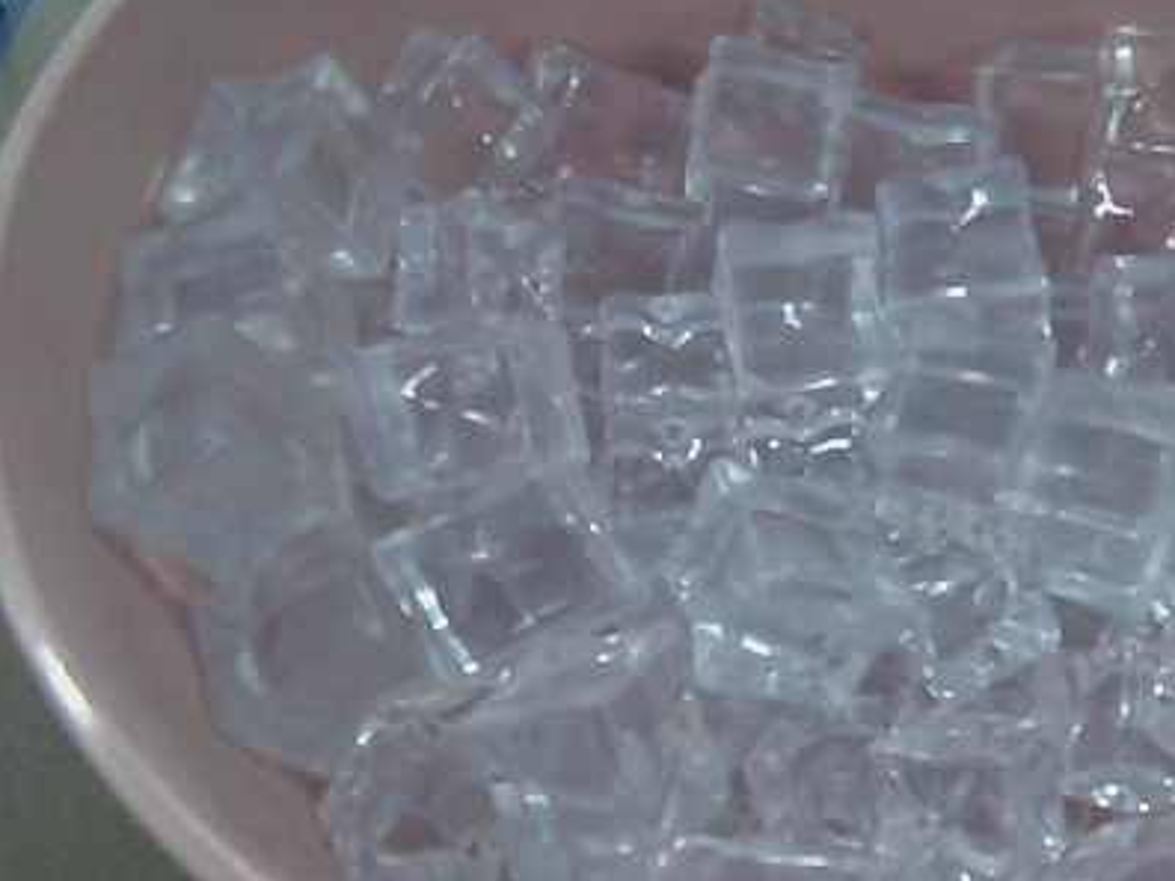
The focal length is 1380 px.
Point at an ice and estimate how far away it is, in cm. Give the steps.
Location: (464, 398)
Edges: (350, 423), (572, 382)
Apparent size = √((572 − 350)² + (423 − 382)²) = 226 px
Real size ≈ 3.0 cm
Distance = focal length × real size ÷ apparent size = 1380 × 3.0 ÷ 226 = 18.3 cm
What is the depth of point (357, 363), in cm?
18.1
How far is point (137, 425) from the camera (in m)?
0.157
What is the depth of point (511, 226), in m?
0.199
